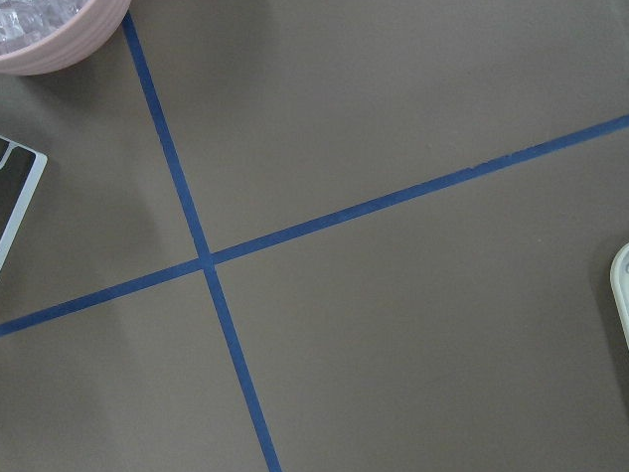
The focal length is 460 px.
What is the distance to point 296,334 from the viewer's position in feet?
1.239

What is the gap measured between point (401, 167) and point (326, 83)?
93mm

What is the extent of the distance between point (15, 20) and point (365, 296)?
0.331m

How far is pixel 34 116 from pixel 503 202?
1.294ft

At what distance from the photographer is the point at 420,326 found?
0.378 m

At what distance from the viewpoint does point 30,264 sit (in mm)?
378

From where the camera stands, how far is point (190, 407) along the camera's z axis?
375 millimetres

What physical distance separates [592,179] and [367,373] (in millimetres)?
246

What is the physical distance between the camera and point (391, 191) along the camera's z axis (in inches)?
15.04

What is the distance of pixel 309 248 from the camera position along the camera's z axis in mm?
380

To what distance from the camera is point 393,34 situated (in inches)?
15.21

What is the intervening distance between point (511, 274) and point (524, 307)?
0.029m

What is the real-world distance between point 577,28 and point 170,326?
1.378 ft

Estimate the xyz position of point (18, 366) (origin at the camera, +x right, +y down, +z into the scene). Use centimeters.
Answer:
(-24.2, 10.7, 37.5)

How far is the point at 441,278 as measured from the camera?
38.0 centimetres

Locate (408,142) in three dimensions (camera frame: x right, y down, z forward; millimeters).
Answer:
(78, -77, 383)

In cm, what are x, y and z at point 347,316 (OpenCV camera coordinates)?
(2.7, 6.6, 37.8)

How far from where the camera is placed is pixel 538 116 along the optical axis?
38.5cm
